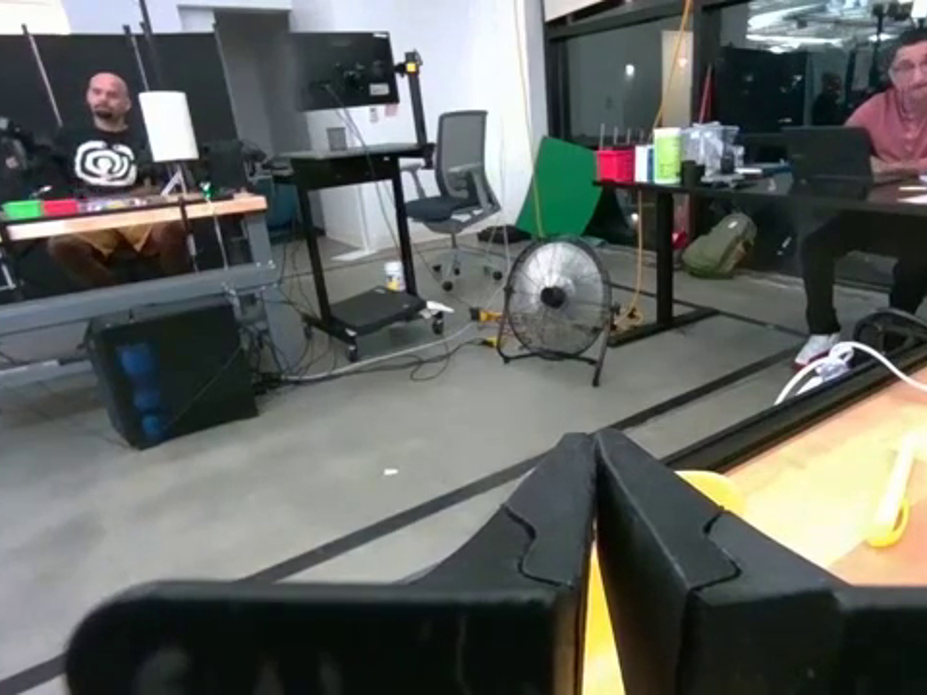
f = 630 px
lateral and vertical gripper move to the yellow marker located at (889, 522) (millimeters; positive means left and down): (-198, +165)
depth of the yellow marker located at (889, 522) (millimeters): 369
